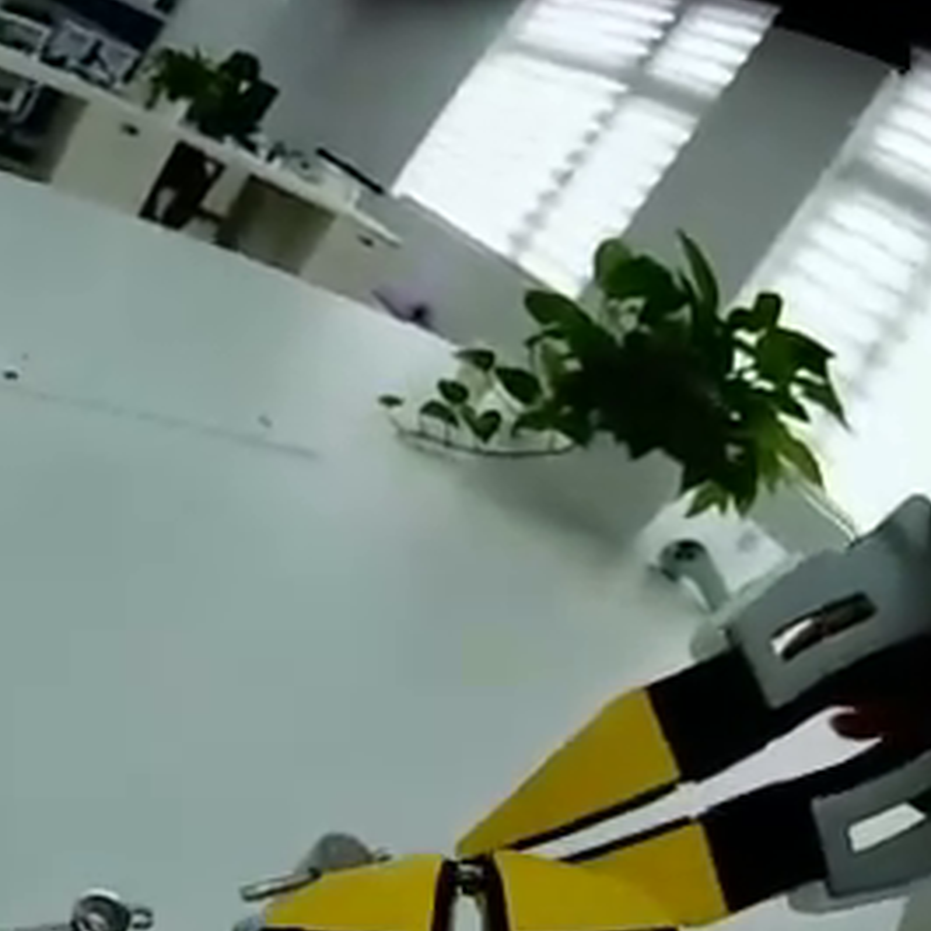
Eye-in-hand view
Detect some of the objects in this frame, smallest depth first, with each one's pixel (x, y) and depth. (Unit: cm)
- green potted plant: [652, 390], 78.1 cm
- green potted plant: [180, 78], 265.0 cm

